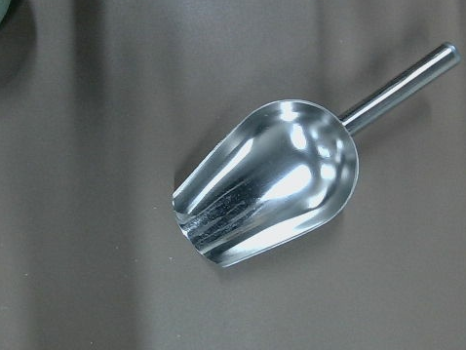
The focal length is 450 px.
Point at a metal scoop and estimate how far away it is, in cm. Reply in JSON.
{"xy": [281, 175], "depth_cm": 35.4}
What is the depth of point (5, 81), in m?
0.361
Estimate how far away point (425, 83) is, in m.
0.331
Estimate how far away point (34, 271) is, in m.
0.366
